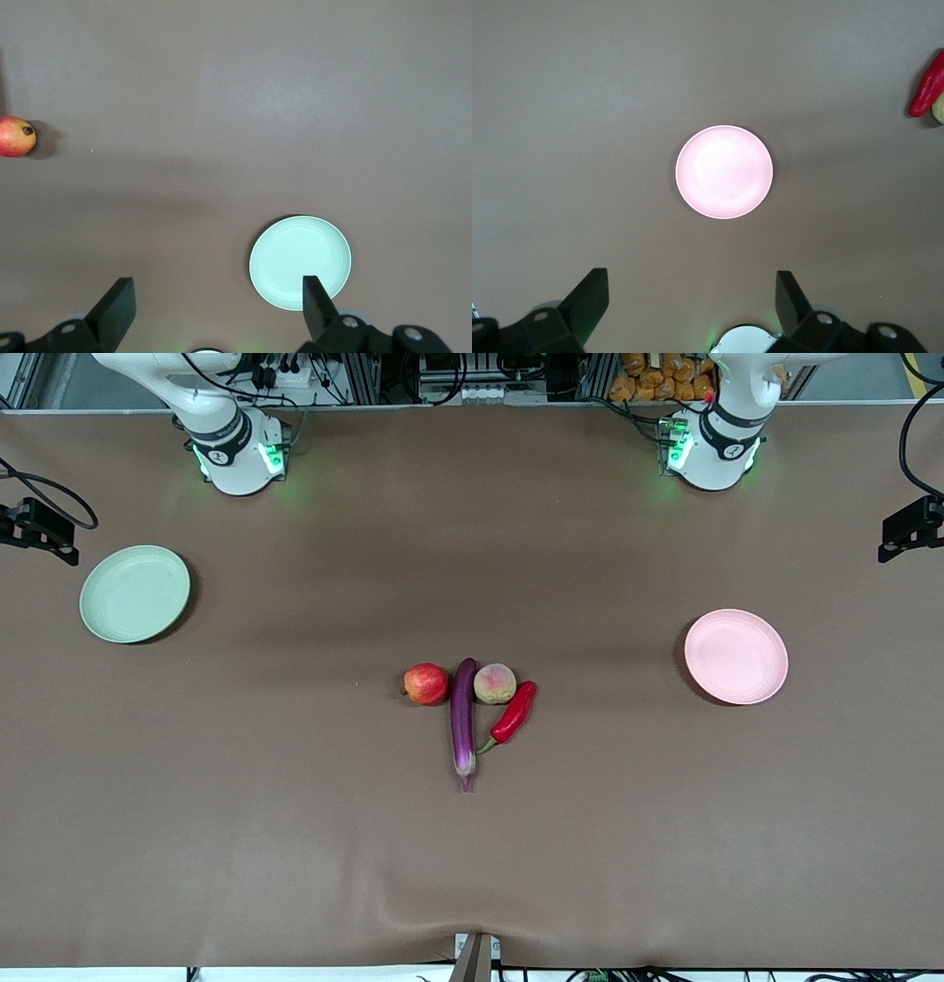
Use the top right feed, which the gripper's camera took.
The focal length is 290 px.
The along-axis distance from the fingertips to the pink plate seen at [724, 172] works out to 44.6 cm.
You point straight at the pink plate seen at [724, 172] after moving 4.0 cm right and 3.9 cm up.
